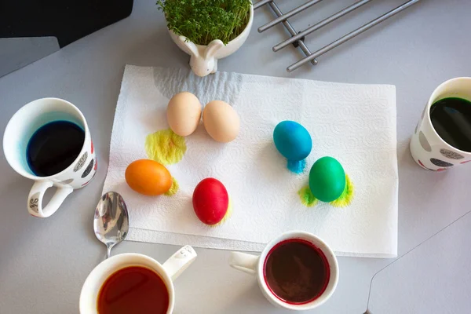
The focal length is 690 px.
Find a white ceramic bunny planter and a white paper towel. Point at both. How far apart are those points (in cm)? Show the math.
White ceramic bunny planter: pixel (210, 50), depth ≈ 80.7 cm
White paper towel: pixel (261, 164), depth ≈ 83.5 cm
Gap in the image plane ≈ 14.6 cm
Depth gap = 83.5 - 80.7 = 2.8 cm
Straight-line distance = √(gap in the image plane² + depth gap²) = √(14.6² + 2.8²) = 14.9 cm
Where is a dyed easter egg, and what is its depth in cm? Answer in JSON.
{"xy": [210, 201], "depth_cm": 78.5}
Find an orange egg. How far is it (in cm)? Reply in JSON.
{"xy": [148, 177], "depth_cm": 79.3}
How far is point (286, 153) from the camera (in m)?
0.818
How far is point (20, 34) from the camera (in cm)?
81.6
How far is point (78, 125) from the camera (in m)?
0.785
